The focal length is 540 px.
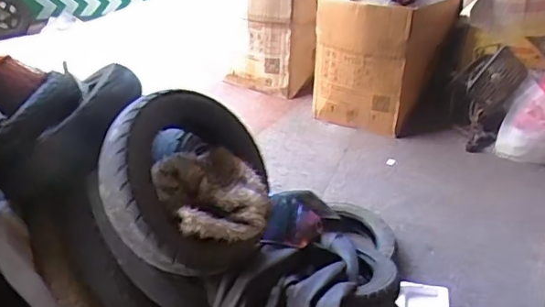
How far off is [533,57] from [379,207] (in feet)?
2.90

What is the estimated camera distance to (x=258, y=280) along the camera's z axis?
3.934 feet

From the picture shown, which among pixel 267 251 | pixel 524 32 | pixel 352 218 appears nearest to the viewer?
pixel 267 251

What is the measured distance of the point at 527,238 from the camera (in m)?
1.94

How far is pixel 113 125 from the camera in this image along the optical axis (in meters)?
0.99

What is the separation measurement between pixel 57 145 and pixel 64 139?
0.02m

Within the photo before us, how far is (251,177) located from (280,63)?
1.32 metres

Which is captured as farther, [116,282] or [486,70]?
[486,70]

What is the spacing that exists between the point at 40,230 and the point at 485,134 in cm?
191.6

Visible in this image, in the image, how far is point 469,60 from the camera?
258.9 cm

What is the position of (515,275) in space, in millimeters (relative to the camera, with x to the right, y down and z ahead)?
(801, 401, 1769)

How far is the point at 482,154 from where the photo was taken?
2.31 m

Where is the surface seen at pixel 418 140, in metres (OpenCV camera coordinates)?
(0.666, -0.058, 2.477)

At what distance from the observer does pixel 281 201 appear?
1362 millimetres

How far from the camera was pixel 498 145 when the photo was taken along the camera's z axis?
2305 millimetres

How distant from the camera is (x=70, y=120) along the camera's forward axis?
1.07 m

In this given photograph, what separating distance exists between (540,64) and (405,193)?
0.78m

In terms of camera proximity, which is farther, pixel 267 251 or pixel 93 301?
pixel 267 251

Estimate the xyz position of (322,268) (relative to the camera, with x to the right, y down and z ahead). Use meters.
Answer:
(0.112, 0.259, 1.210)

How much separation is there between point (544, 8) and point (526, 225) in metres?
0.89

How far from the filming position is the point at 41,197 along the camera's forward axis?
1173 millimetres

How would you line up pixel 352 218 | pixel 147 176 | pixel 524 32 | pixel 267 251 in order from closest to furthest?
pixel 147 176 → pixel 267 251 → pixel 352 218 → pixel 524 32

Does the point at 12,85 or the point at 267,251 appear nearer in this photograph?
the point at 12,85
